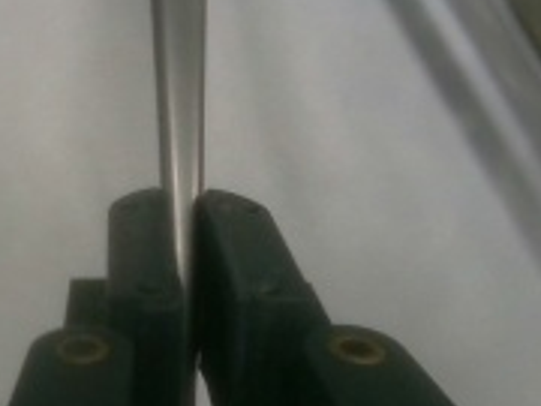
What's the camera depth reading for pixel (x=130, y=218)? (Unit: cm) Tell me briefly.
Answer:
Roughly 8.8 centimetres.
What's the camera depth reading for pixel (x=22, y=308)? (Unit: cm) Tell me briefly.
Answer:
Roughly 14.2 centimetres.
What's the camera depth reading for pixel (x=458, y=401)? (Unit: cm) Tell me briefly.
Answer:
Roughly 15.7 centimetres.
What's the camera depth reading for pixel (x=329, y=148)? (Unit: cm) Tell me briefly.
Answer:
Roughly 16.0 centimetres.
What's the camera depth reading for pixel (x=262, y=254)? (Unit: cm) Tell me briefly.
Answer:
Roughly 8.2 centimetres.
